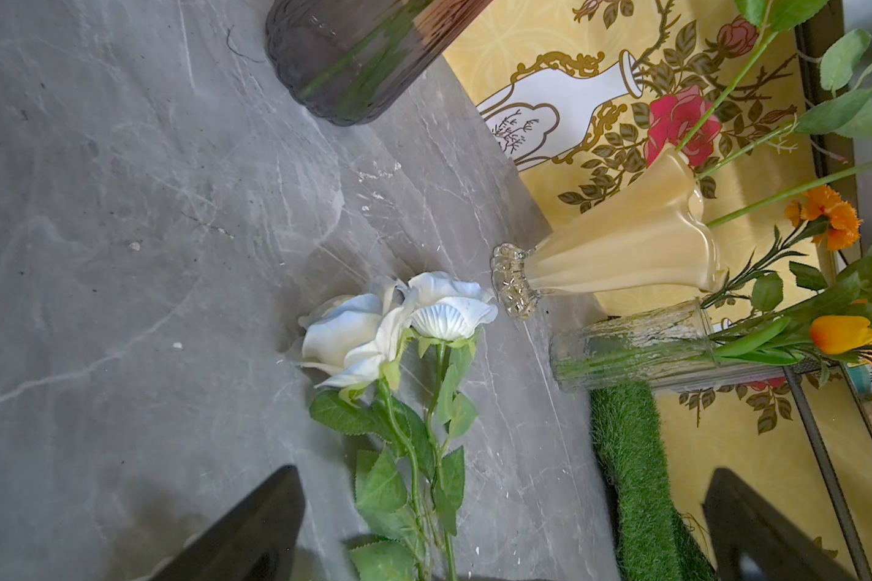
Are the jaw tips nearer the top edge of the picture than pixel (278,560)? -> Yes.
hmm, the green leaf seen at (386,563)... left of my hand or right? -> Left.
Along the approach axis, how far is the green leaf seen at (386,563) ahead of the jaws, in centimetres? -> 8.2 cm.
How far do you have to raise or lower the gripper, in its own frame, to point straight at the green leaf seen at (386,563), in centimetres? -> Down by 18.1 cm.
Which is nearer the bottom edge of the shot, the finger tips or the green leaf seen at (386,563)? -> The green leaf seen at (386,563).
